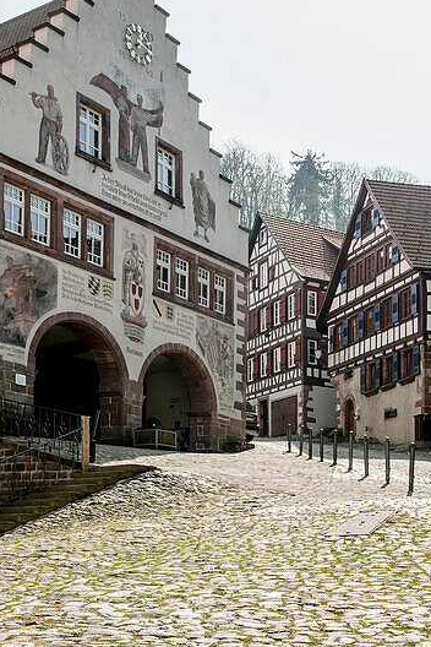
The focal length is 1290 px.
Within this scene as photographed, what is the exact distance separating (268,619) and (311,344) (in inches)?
1993

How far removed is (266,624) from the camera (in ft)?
38.7

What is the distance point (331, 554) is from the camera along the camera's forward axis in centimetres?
1667

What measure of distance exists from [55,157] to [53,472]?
9614 mm

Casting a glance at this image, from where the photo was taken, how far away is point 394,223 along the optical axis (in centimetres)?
5362

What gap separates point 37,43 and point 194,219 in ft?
28.1

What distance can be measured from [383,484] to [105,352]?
37.2 feet

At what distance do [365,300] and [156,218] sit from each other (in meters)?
19.9

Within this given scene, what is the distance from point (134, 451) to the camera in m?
33.5

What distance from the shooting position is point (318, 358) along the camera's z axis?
6231cm

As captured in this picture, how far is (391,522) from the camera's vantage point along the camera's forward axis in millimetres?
19764

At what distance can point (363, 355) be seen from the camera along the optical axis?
56.2 metres

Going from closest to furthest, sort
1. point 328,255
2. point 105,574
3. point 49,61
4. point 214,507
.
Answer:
point 105,574 → point 214,507 → point 49,61 → point 328,255

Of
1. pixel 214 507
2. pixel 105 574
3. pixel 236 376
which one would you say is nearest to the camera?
pixel 105 574

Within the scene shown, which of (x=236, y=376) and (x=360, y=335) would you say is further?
(x=360, y=335)

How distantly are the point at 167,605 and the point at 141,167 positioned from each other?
1028 inches

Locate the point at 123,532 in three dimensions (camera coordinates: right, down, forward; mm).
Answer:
(-1449, 3280, 20344)

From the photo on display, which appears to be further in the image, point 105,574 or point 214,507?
point 214,507

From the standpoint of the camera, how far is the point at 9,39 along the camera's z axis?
1569 inches

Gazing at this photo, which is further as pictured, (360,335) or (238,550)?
(360,335)

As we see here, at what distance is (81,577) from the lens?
15.6 meters

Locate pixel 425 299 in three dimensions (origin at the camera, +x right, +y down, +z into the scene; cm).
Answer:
(825, -94, 5026)

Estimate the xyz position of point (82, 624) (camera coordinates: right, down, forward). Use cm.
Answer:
(-122, 278, 1199)
